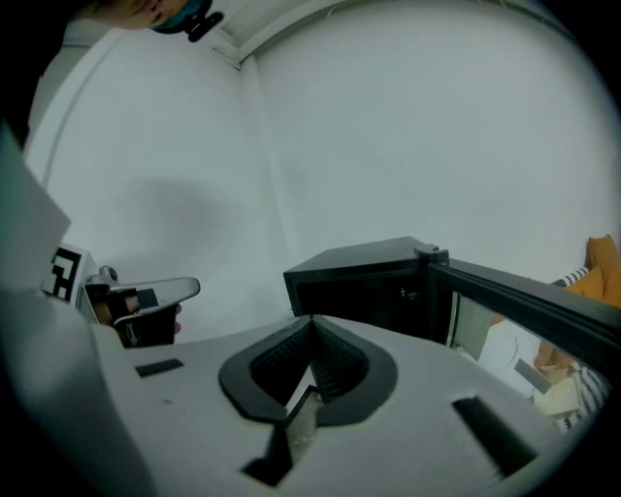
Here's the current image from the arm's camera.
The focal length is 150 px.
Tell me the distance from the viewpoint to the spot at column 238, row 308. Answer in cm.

I'd say 57.8 cm.

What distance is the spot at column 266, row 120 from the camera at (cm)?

Maybe 68.2 cm.

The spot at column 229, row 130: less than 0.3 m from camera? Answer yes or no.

no

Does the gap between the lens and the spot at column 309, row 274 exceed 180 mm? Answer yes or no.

yes

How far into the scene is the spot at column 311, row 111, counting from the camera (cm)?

Roughly 58.0 cm from the viewpoint.

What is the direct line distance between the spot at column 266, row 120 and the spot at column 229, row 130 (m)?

About 0.218 m apart.

